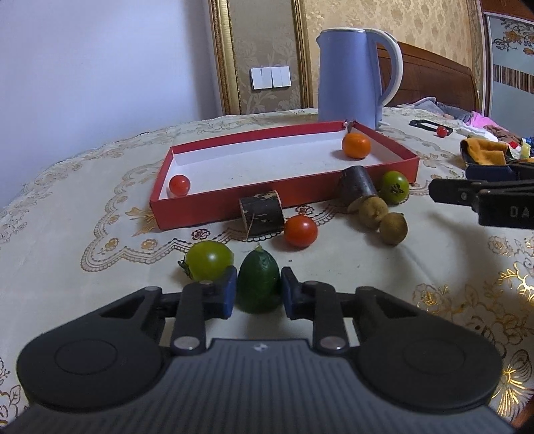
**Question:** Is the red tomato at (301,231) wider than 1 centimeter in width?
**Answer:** Yes

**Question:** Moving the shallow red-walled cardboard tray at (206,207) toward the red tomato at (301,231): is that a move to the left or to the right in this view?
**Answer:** Right

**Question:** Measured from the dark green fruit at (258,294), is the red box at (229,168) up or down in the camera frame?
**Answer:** Up

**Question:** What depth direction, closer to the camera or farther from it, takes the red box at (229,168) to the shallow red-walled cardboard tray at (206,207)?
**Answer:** Closer

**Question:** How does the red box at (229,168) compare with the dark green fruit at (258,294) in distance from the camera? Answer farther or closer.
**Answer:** Farther

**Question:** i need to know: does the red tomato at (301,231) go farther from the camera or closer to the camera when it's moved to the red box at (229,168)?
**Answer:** Farther

